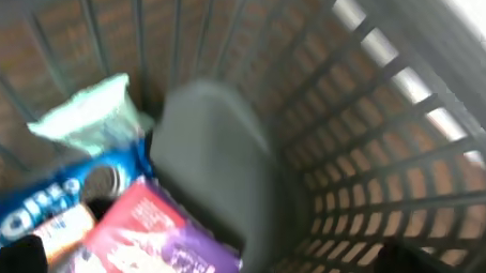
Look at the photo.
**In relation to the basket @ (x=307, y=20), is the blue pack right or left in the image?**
left

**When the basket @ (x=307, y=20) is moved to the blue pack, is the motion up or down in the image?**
down

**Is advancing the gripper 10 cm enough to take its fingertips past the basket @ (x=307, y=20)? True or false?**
false

